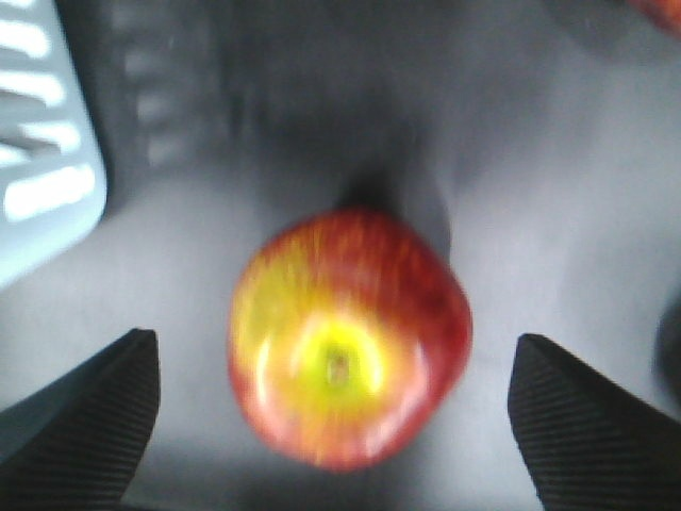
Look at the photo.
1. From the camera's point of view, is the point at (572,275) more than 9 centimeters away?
yes
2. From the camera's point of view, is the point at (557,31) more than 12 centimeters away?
yes
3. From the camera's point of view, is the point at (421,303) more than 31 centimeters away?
no
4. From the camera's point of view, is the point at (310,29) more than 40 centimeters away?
no
